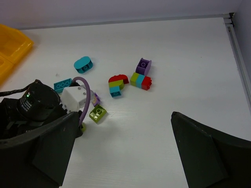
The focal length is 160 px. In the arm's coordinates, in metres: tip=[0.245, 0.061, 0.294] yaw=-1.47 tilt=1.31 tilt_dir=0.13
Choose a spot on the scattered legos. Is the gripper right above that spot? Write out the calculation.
Scattered legos: at (117, 84)
Going straight down, the gripper lands at: (141, 149)
Offset right in the image: about -0.062 m
Offset up in the image: about 0.188 m
Image right, in the arm's axes = (cos(yaw), sin(yaw)) = (cos(-1.47), sin(-1.47)) = (0.101, -0.995)
Image up, in the arm's axes = (-sin(yaw), cos(yaw)) = (0.995, 0.101)
Move = offset right * image right + offset up * image up = -0.062 * (0.101, -0.995) + 0.188 * (0.995, 0.101) = (0.181, 0.081) m
New position = tip + move = (0.245, 0.061) + (0.181, 0.081) = (0.426, 0.142) m
Length of the move = sqrt(0.181^2 + 0.081^2) = 0.198 m
Lined up (within 0.02 m)? 0.198 >= 0.02, so no
